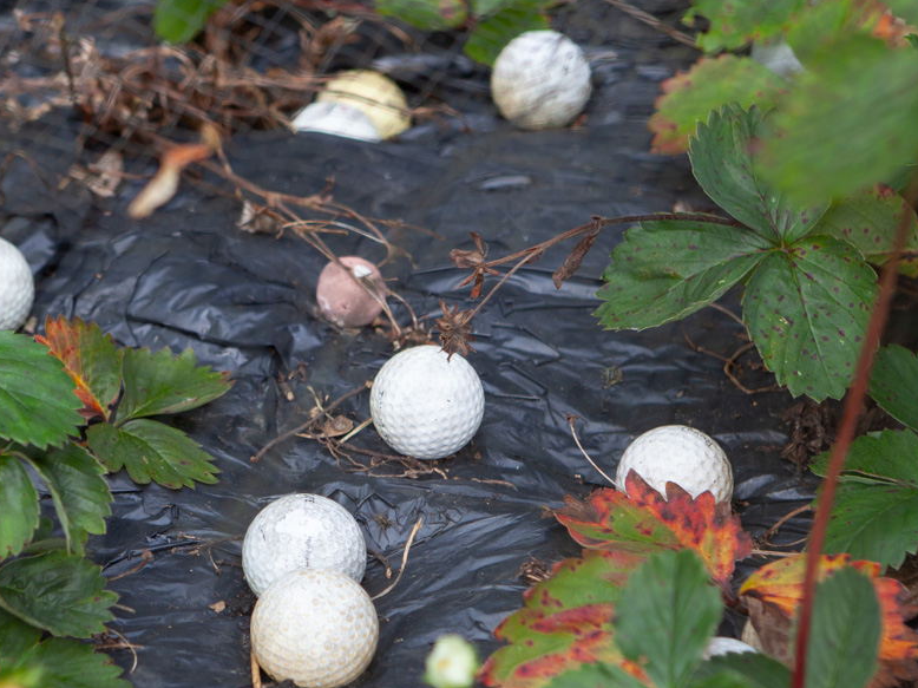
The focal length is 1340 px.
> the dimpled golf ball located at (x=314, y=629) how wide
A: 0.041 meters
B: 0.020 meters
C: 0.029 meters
A
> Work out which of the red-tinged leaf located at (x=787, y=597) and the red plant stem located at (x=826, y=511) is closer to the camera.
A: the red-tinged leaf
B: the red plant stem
B
